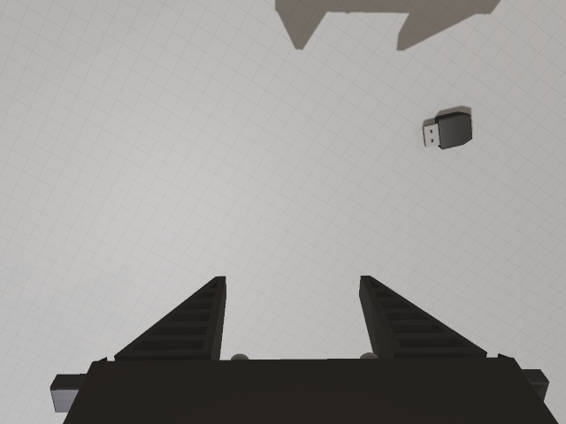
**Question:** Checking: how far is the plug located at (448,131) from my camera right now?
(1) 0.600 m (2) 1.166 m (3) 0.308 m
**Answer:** 3

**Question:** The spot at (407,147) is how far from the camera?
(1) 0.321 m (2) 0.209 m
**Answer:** 1

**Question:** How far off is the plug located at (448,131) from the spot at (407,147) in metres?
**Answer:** 0.028 m

